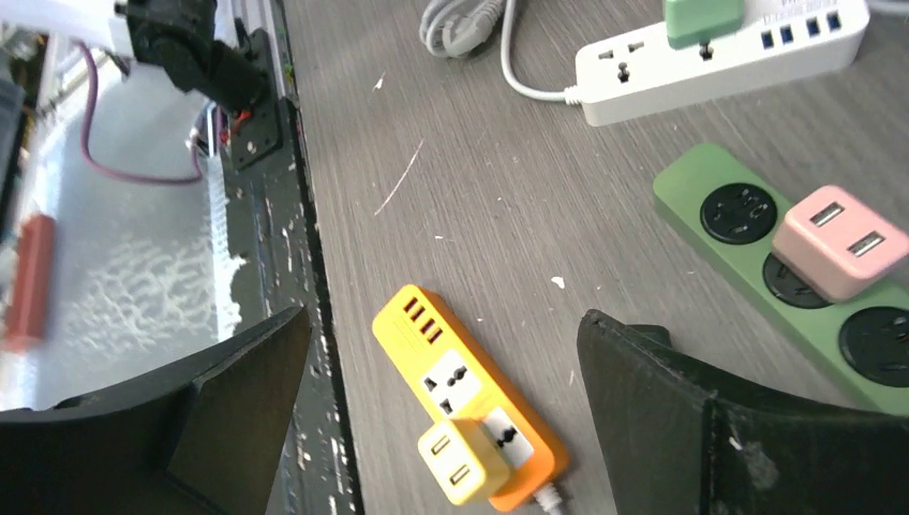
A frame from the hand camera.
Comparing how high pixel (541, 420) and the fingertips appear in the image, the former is lower.
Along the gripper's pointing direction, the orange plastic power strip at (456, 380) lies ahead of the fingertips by 5 centimeters.
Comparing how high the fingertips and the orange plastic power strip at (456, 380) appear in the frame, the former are higher.
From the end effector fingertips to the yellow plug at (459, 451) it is 12 centimeters.
